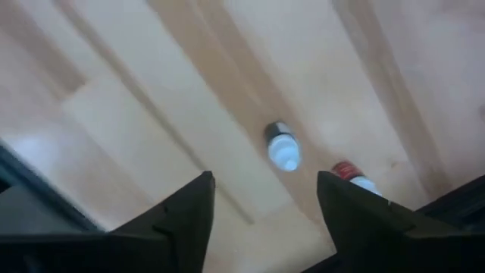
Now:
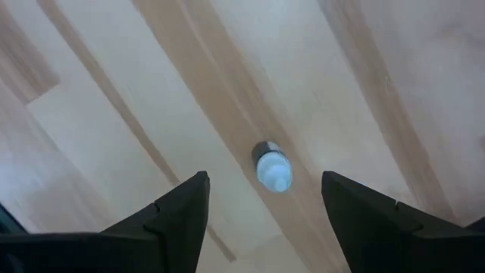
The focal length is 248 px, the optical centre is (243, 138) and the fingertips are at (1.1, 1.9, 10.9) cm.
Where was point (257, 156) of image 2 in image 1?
[267, 135]
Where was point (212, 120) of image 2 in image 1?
[226, 106]
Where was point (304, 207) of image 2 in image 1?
[312, 179]
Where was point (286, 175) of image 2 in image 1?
[296, 156]
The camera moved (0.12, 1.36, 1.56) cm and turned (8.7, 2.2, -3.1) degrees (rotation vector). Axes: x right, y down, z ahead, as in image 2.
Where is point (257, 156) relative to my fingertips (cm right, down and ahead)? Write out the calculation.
Same point in image 1: (267, 135)
Lens distortion: small
Without the rotation = (267, 135) rotated by (-8.7, -2.2, 3.1) degrees = (257, 174)
Shift in y = 174 - 156 = 18 px
Pixels from centre = 174 - 138 = 36 px
Depth = (focal length · move down - pixels from centre · move ahead) / shift = (248 · 1.36 - 36 · 1.56) / 18 = (337.28 - 56.16) / 18 = 281.12 / 18 = 15.6 cm
Right of the camera = (x - centre x) · depth / focal length = (257 - 243) · 15.6 / 248 = 0.9 cm
Down from the camera = (y - centre y) · depth / focal length = (156 - 138) · 15.6 / 248 = 1.1 cm
From the fingertips = (right, down, depth) - fingertips = (0.9, 1.1, 15.6) - (1.1, 1.9, 10.9) = (-0.2, -0.8, 4.7) cm
Between the fingers? no
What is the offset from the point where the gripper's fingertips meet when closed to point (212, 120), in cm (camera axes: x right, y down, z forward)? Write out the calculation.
Same point in image 1: (226, 106)
Lens distortion: small
Without the rotation = (226, 106) rotated by (-8.7, -2.2, 3.1) degrees = (217, 143)
Shift in y = 143 - 120 = 23 px
Pixels from centre = 143 - 138 = 5 px
Depth = (focal length · move down - pixels from centre · move ahead) / shift = (248 · 1.36 - 5 · 1.56) / 23 = (337.28 - 7.8) / 23 = 329.48 / 23 = 14.3 cm
Right of the camera = (x - centre x) · depth / focal length = (212 - 243) · 14.3 / 248 = -1.8 cm
Down from the camera = (y - centre y) · depth / focal length = (120 - 138) · 14.3 / 248 = -1.0 cm
From the fingertips = (right, down, depth) - fingertips = (-1.8, -1.0, 14.3) - (1.1, 1.9, 10.9) = (-2.9, -2.9, 3.4) cm
Between the fingers? no
